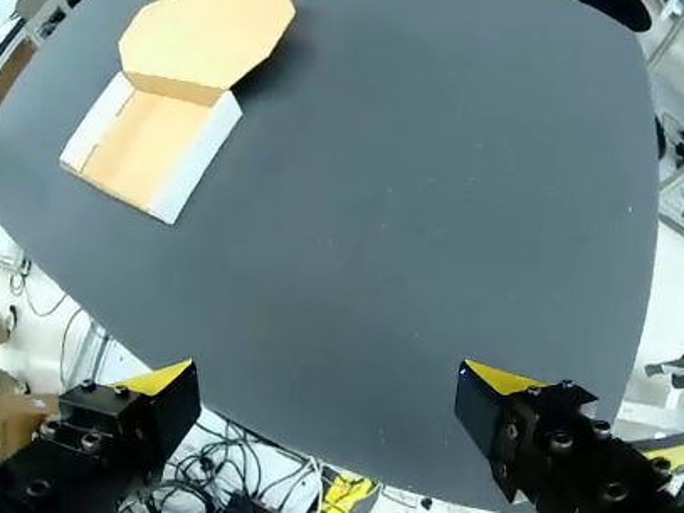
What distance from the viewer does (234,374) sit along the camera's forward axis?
0.921ft

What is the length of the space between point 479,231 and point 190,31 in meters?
0.386

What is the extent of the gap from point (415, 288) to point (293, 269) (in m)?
0.103

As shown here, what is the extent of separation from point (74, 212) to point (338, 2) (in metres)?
0.436

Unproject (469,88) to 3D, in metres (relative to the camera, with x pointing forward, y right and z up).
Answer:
(0.325, 0.136, 0.175)

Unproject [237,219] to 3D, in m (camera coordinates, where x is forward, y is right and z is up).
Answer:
(0.315, -0.096, 0.034)

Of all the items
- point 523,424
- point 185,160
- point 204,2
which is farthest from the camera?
point 204,2

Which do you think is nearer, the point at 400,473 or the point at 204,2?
the point at 400,473

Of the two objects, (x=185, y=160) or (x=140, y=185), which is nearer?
(x=185, y=160)

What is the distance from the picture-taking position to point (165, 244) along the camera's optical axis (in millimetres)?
318

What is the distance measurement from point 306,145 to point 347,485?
3.064ft

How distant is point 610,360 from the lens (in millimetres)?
244

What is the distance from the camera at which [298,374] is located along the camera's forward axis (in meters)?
0.276

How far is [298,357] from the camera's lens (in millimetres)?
279

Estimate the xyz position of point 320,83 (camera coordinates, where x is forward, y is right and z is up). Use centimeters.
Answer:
(34.6, -2.2, 18.4)

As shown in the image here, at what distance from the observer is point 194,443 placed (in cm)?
88.2

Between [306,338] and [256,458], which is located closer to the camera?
[306,338]

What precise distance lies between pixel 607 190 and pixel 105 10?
3.003 ft

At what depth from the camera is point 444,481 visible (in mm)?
241

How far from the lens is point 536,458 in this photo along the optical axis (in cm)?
6.3

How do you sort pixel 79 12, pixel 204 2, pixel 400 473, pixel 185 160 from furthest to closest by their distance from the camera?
pixel 79 12 → pixel 204 2 → pixel 185 160 → pixel 400 473

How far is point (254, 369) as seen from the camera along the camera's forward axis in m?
0.280

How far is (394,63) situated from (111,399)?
0.386 metres
